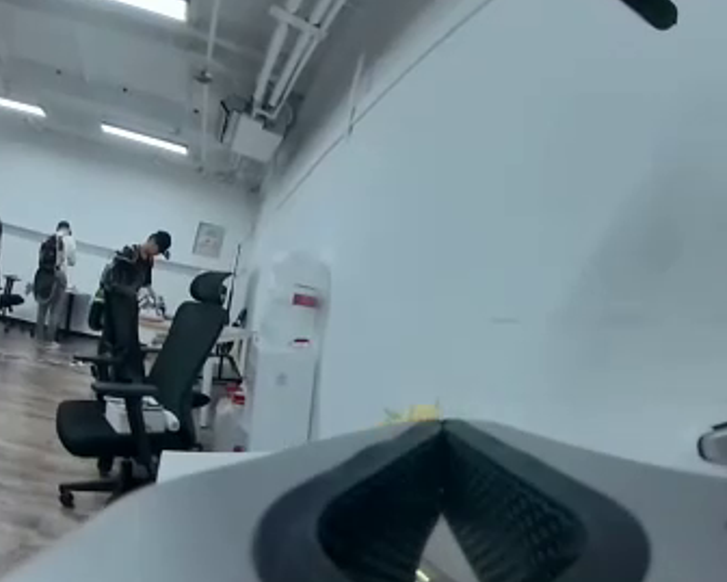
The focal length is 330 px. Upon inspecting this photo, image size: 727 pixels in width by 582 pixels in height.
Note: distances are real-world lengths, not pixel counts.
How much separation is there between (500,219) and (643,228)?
32.9 centimetres

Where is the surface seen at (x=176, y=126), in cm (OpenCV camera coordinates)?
(-260.8, -212.7, 394.3)

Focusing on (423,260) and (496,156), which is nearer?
(496,156)

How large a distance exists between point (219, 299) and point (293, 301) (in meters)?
0.340

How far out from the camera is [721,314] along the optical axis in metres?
0.273

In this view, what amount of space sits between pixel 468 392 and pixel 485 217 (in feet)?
1.387

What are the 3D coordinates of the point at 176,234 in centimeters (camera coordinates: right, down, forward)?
(-283.9, -79.5, 471.9)

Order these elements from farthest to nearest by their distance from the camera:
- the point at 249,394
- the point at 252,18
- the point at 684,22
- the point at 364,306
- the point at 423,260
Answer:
the point at 252,18 > the point at 249,394 > the point at 364,306 > the point at 423,260 > the point at 684,22

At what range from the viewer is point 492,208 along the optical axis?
715 millimetres

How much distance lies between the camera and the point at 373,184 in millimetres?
1373

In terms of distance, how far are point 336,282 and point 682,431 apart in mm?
1397

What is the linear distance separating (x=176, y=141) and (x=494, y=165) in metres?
4.747

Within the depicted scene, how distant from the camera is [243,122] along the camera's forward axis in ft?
10.092

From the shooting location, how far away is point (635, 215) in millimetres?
403

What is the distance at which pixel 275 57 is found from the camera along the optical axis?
6.543ft

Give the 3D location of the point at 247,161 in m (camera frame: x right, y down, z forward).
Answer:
(-1.740, -1.851, 4.552)

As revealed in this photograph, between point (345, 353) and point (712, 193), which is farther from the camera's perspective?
point (345, 353)

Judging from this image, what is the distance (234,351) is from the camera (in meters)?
4.407

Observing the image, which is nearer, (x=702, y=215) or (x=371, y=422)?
(x=702, y=215)

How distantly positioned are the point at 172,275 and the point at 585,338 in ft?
18.124

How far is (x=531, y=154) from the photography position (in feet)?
2.034

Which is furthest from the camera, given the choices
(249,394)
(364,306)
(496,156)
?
(249,394)

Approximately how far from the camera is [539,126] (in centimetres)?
60.3
